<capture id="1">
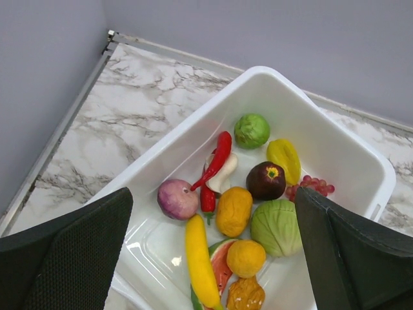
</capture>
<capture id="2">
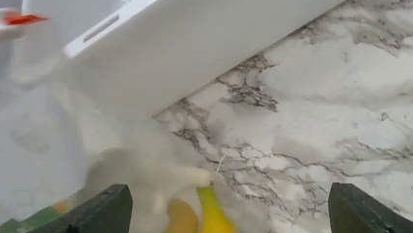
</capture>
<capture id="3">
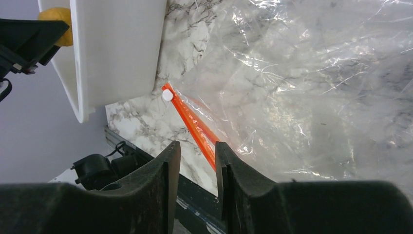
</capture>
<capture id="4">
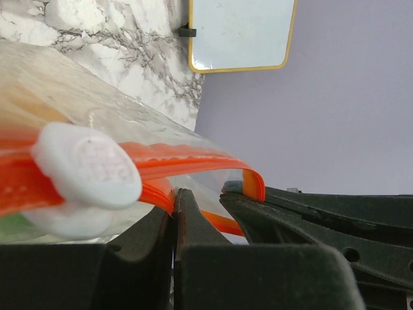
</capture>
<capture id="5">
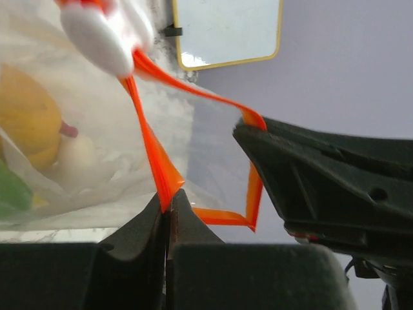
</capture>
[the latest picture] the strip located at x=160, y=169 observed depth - 12 cm
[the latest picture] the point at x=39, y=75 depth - 28 cm
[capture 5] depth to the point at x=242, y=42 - 55 cm
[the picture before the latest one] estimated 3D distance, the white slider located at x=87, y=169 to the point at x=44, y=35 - 26 cm
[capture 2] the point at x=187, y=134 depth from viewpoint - 46 cm
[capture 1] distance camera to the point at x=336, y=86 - 65 cm
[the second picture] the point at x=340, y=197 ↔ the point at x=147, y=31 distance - 28 cm
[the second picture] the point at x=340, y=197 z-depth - 13 cm
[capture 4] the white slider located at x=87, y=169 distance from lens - 8 cm
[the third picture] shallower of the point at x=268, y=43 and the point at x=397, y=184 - the point at x=397, y=184
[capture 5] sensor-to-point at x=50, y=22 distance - 28 cm
